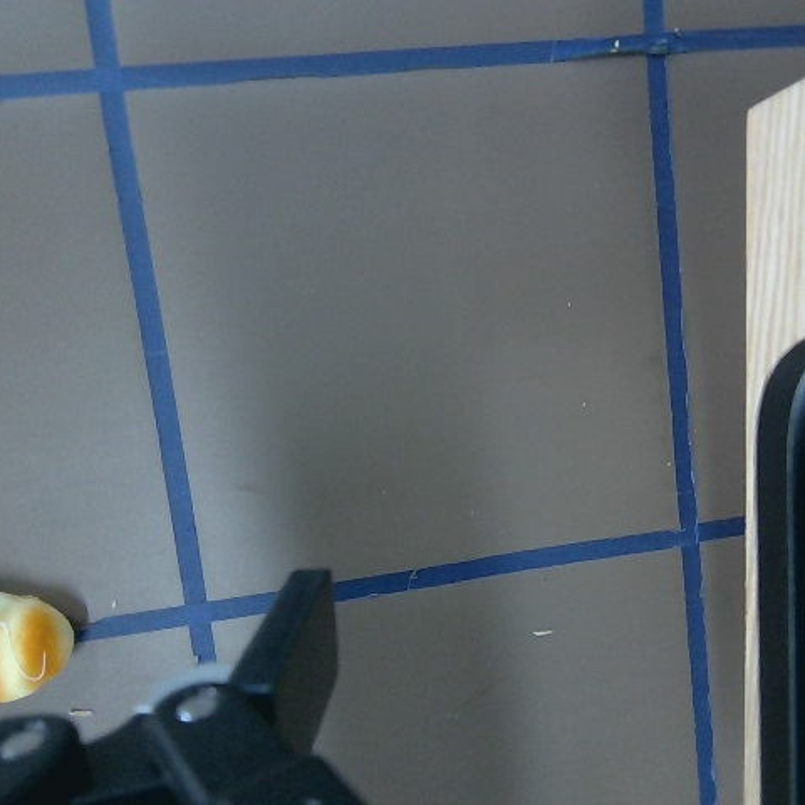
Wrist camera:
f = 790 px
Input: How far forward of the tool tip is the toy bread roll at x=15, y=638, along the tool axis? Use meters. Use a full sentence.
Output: The remaining forward travel before the fingers are even with the toy bread roll at x=15, y=638 is 0.147m.
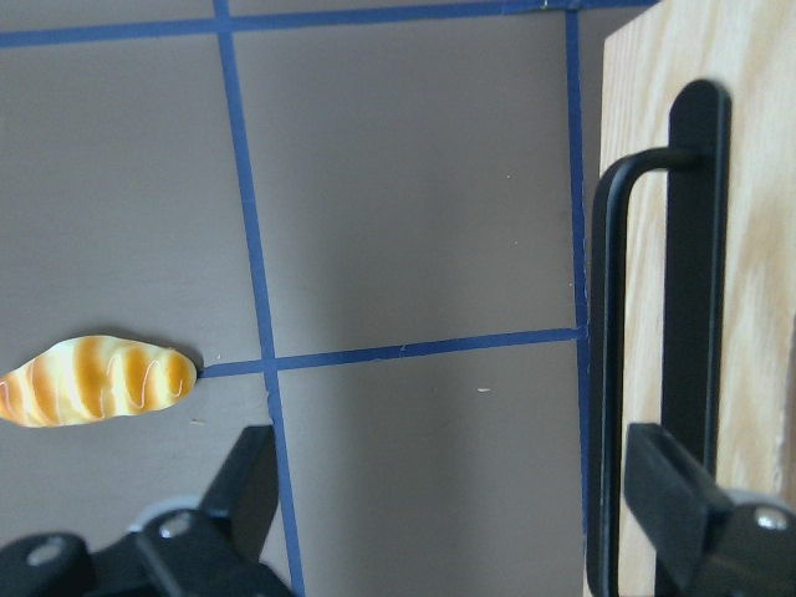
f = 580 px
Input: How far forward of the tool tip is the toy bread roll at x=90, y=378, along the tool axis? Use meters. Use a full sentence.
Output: The remaining forward travel before the fingers are even with the toy bread roll at x=90, y=378 is 0.214m.
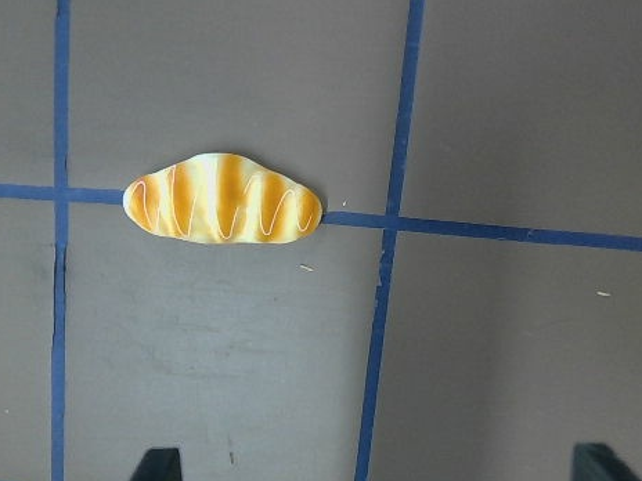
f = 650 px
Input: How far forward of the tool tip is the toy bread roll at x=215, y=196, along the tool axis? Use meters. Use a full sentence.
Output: The remaining forward travel before the fingers are even with the toy bread roll at x=215, y=196 is 0.286m.
